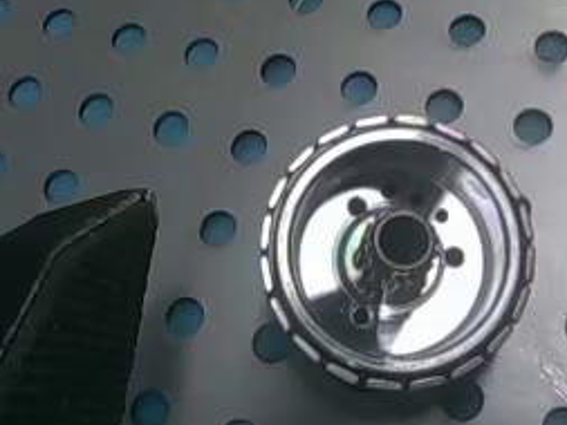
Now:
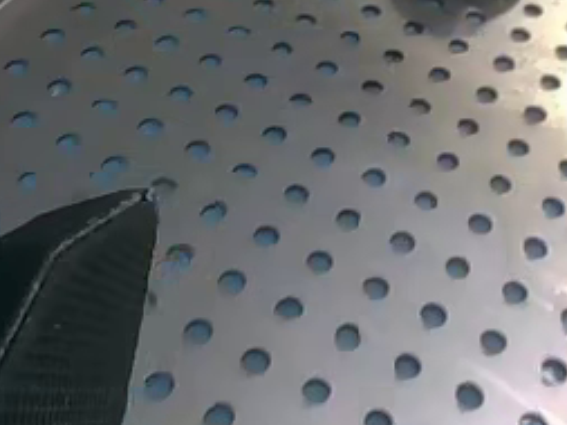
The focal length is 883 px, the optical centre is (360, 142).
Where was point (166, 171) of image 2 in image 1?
out of view
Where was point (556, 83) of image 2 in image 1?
out of view
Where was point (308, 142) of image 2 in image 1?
[191, 213]
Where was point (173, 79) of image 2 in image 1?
out of view
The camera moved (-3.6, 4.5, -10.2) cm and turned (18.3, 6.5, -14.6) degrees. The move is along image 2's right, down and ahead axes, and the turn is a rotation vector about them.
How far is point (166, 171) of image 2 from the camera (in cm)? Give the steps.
In image 1: out of view, so can't triangulate
Estimated depth: about 21.6 cm
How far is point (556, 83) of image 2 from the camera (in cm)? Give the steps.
In image 1: out of view, so can't triangulate
Estimated depth: about 25.8 cm
